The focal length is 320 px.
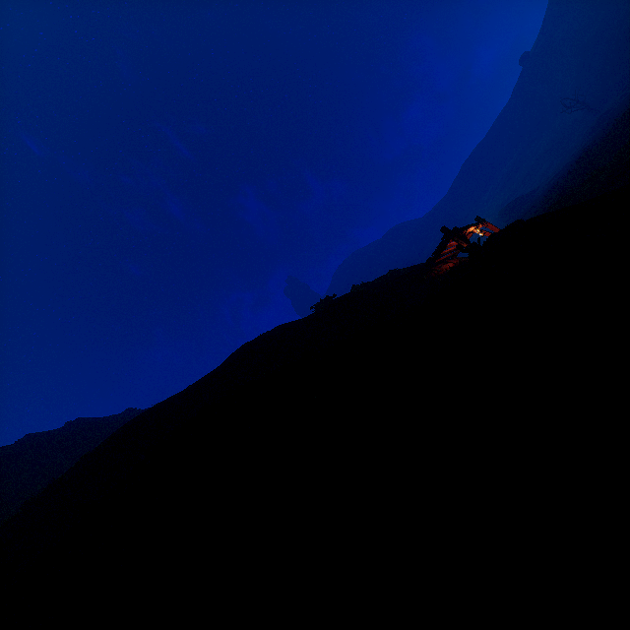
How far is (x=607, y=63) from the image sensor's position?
161ft

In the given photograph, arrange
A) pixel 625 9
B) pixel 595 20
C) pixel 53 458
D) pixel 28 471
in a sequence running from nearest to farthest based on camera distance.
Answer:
pixel 28 471, pixel 53 458, pixel 625 9, pixel 595 20

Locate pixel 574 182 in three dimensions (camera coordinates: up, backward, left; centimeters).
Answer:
(1073, -2553, -2102)

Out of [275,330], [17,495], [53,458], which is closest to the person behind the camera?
[275,330]

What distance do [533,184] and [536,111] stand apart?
30.1 m

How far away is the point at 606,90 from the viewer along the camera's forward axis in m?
49.9

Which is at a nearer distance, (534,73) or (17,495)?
(17,495)

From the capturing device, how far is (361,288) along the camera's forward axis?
66.1ft

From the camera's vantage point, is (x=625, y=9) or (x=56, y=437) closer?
(x=56, y=437)

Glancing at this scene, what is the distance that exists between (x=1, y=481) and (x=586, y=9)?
106 m

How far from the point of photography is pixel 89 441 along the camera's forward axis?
2688 centimetres

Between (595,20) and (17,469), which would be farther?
(595,20)

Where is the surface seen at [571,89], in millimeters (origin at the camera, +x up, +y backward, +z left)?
(43547, -60719, -49429)

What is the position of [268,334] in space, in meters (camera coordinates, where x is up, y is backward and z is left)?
(-0.86, -14.16, 2.10)

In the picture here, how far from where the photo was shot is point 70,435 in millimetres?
27703

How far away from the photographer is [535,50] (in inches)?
2948

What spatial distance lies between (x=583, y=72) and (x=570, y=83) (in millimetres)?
4815

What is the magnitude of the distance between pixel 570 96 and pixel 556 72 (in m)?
9.24

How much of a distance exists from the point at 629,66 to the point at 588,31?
19660 millimetres

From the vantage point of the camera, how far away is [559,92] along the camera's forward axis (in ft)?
217

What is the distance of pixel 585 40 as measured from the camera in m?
56.2

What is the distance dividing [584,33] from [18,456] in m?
101

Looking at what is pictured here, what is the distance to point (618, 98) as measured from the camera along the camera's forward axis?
42781 mm
